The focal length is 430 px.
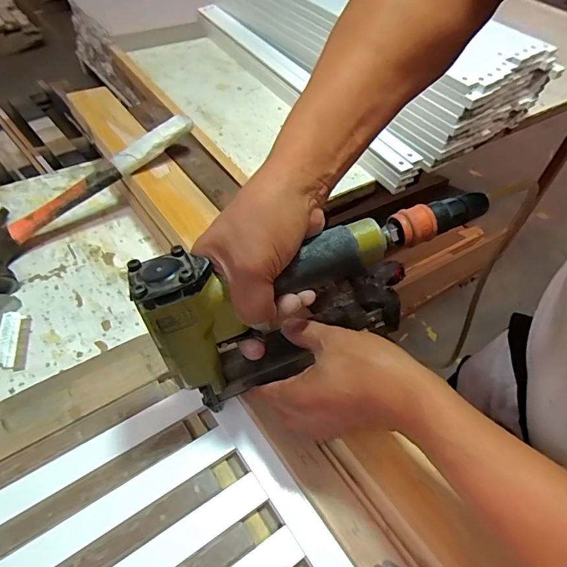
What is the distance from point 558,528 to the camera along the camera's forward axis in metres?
0.204

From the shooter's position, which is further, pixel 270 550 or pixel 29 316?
pixel 29 316

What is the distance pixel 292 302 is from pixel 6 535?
261mm

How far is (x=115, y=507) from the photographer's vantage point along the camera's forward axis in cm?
31.3

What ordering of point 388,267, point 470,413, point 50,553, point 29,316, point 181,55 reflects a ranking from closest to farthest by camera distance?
point 470,413 → point 50,553 → point 29,316 → point 181,55 → point 388,267

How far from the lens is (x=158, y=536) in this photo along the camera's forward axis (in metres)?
0.303

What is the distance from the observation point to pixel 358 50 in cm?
28.5

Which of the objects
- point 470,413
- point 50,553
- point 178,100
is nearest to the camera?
point 470,413

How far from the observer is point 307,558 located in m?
0.302

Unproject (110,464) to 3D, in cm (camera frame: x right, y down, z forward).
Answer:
(-13.7, 14.3, 33.3)

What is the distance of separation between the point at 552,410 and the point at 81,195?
509 millimetres

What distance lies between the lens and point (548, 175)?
1.285 meters

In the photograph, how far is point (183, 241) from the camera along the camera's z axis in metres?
0.465

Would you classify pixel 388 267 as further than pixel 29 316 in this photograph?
Yes

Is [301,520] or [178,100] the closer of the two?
[301,520]

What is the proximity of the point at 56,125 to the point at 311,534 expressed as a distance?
2002 millimetres

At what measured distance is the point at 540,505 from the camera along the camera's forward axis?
0.211 metres

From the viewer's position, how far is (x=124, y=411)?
363mm

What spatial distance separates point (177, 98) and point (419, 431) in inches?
28.54

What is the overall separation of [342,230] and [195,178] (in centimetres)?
29.0

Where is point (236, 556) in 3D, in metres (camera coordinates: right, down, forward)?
(-0.034, 0.195, 0.299)

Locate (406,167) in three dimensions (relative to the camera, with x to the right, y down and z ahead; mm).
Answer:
(179, -168, 635)

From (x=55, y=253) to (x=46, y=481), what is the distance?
0.285 meters
